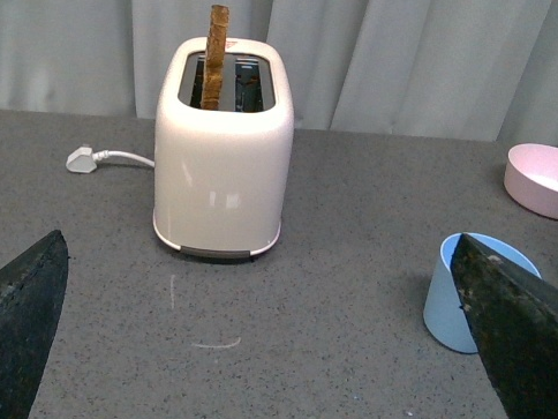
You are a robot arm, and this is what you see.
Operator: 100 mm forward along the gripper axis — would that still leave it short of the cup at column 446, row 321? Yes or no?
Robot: yes
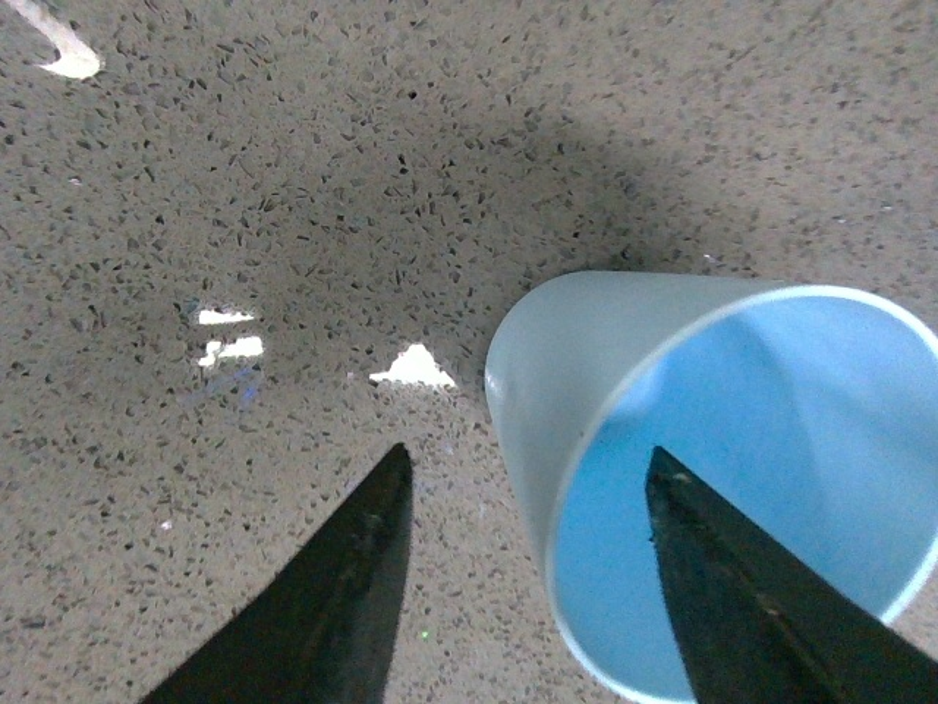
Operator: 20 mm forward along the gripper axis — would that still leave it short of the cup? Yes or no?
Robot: yes
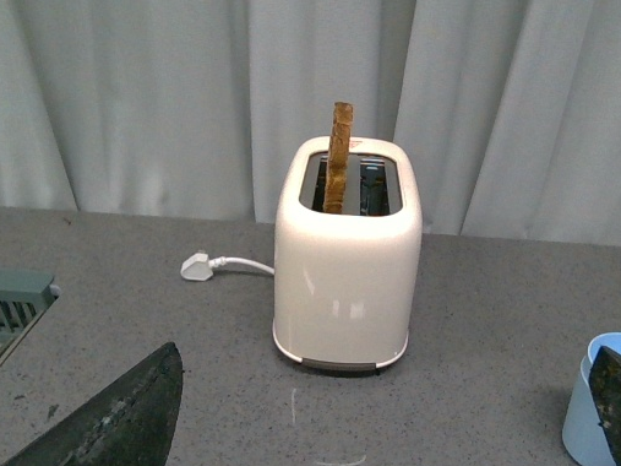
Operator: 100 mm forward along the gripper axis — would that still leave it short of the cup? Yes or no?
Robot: yes
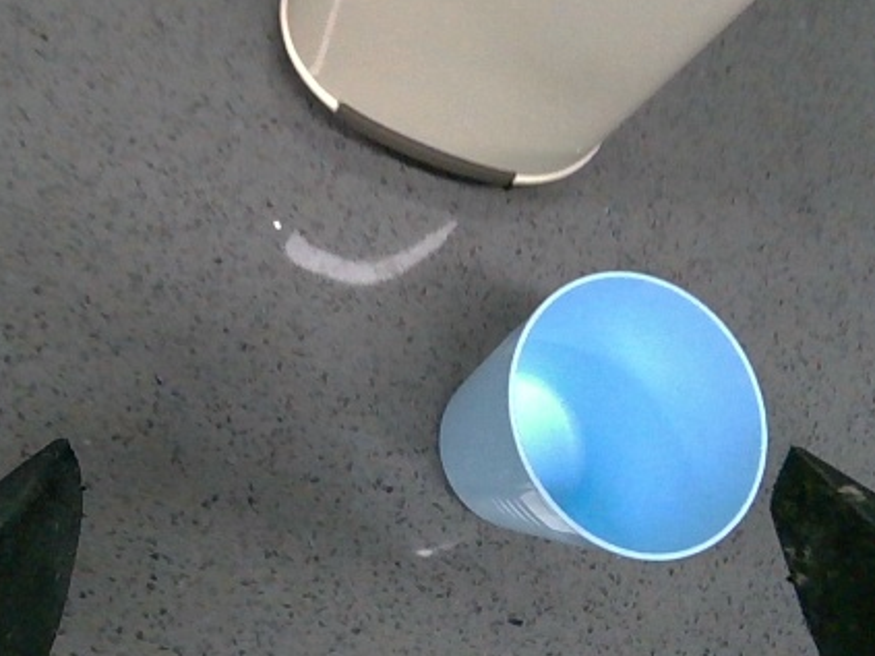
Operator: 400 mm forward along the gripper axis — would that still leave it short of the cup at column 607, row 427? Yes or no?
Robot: no
